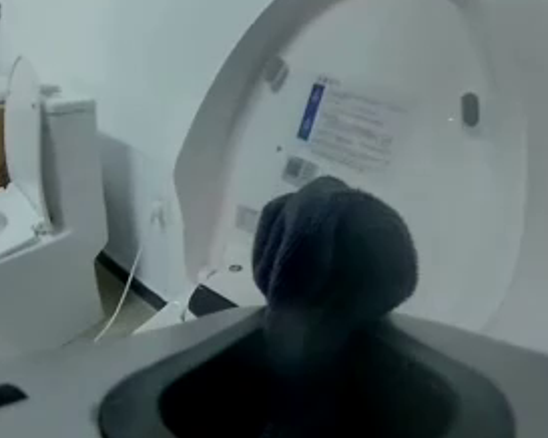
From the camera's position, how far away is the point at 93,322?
945 millimetres

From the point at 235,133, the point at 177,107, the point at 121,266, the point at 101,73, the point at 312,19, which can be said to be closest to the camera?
the point at 312,19

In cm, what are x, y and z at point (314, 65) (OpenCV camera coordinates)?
(4.9, -19.3, 34.6)

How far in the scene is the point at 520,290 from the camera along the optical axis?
302 millimetres

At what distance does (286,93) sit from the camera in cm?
37.5

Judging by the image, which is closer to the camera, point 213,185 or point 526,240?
point 526,240

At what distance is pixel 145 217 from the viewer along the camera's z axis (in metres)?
0.855

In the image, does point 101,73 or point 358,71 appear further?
point 101,73

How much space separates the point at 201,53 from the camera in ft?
1.644

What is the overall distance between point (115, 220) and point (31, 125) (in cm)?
40.7

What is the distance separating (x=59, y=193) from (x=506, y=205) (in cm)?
88.1

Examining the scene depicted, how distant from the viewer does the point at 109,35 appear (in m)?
0.666

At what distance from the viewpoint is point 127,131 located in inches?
29.54

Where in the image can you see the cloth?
(334, 250)

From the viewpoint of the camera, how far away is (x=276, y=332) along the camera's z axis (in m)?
0.099

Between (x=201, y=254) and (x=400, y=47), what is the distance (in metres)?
0.425

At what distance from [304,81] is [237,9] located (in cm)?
20.7

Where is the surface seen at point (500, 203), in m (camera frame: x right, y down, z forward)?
(0.225, -0.007, 0.253)
